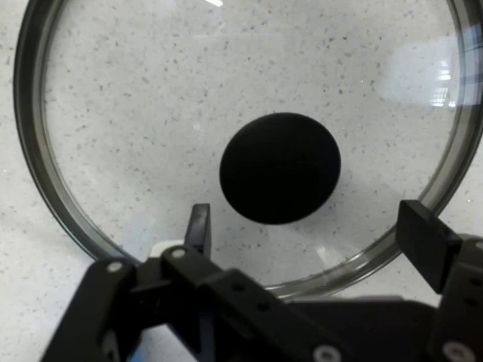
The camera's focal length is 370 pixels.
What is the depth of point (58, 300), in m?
0.276
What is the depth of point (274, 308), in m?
0.082
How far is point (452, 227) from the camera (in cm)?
28.1
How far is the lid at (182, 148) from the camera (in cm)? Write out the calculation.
True span ~ 28.3 cm
Edge pixels: (23, 148), (475, 148)
Span in pixels = 475 - 23 = 452 px
Depth = focal length * true span / span in pixels = 370 * 28.3 / 452 = 23.2 cm
